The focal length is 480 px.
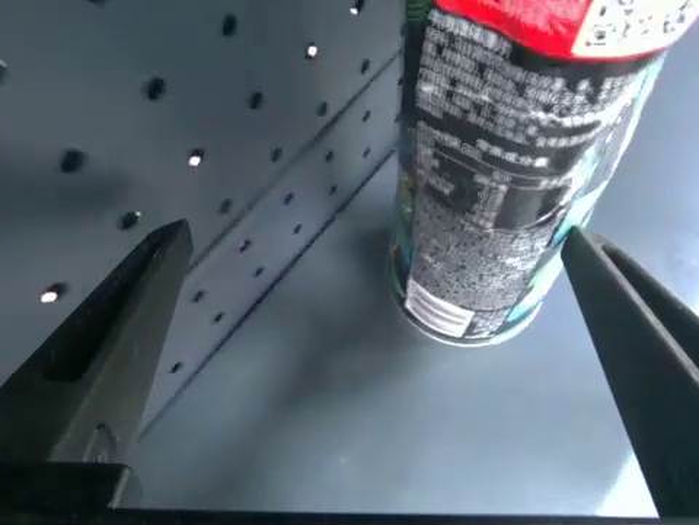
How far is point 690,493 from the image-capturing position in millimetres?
80

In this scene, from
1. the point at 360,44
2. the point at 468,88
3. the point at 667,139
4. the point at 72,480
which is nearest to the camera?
the point at 72,480

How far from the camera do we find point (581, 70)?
77 millimetres

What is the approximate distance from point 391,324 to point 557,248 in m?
0.088

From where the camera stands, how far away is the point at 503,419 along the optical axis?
0.593 ft

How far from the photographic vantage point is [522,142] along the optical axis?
0.090 meters

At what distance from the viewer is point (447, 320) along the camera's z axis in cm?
14.7

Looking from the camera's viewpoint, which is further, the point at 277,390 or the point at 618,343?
the point at 277,390

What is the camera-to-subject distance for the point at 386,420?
0.593ft

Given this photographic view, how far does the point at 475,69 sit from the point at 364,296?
0.131 metres

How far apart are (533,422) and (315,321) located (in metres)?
0.091

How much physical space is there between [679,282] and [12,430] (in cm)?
23.5

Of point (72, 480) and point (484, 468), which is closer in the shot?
point (72, 480)

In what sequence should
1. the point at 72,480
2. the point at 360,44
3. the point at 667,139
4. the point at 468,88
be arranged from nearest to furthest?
1. the point at 72,480
2. the point at 468,88
3. the point at 360,44
4. the point at 667,139

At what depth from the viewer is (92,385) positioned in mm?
77

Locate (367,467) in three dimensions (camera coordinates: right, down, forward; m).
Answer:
(0.006, 0.073, 0.174)

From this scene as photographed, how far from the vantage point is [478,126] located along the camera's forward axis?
9.1cm

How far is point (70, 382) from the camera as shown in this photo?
3.01 inches

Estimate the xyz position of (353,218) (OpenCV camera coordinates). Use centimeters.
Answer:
(0.1, -2.1, 22.3)

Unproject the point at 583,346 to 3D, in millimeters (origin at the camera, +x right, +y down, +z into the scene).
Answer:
(93, 33, 194)

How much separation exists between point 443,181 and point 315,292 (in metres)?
0.110

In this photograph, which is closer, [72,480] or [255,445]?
[72,480]

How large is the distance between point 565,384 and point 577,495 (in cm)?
3.9
